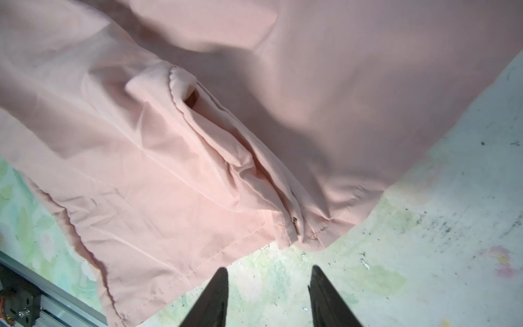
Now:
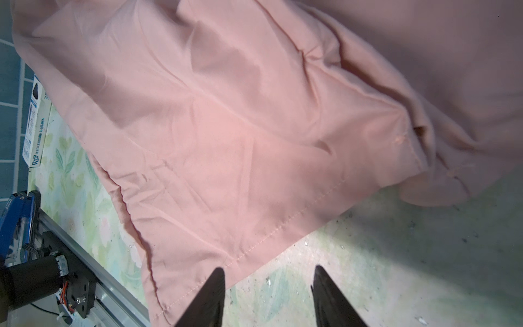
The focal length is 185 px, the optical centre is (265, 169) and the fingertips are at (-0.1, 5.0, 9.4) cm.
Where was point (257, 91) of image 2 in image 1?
[197, 170]
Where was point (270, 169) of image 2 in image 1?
[213, 208]
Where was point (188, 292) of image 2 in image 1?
[144, 302]
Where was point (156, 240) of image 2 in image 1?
[110, 259]
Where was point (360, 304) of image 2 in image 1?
[272, 301]
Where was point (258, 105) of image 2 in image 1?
[199, 178]
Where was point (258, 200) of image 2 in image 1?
[203, 230]
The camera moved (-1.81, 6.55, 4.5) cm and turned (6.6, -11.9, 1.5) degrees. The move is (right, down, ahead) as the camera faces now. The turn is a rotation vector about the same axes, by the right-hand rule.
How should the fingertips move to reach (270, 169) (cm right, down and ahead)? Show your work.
Same point in image 1: (213, 208)
Lens distortion: small
Without the rotation = (213, 208) rotated by (-6.6, 11.9, -1.5) degrees = (253, 230)
Disparity in y = 230 - 169 = 61 px
Pixels from centre = 230 - 169 = 61 px
Depth = (focal length * move down - pixels from centre * move ahead) / disparity = (185 * 6.55 - 61 * 4.5) / 61 = (1211.75 - 274.5) / 61 = 937.25 / 61 = 15.4 cm
Right of the camera = (x - centre x) * depth / focal length = (270 - 265) * 15.4 / 185 = 0.4 cm
Down from the camera = (y - centre y) * depth / focal length = (169 - 169) * 15.4 / 185 = 0.0 cm
From the fingertips = (right, down, depth) - fingertips = (0.4, 0.0, 15.4) - (-0.1, 5.0, 9.4) = (0.5, -5.0, 6.0) cm
Between the fingers? no
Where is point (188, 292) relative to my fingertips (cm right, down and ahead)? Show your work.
Same point in image 1: (144, 302)
Lens distortion: small, but non-square pixels can throw off triangulation
Estimated depth ~ 20.8 cm
Right of the camera ~ -8.8 cm
Down from the camera ~ 12.9 cm
From the fingertips = (right, down, depth) - fingertips = (-8.8, 12.9, 20.8) - (-0.1, 5.0, 9.4) = (-8.7, 7.9, 11.4) cm
Between the fingers? no
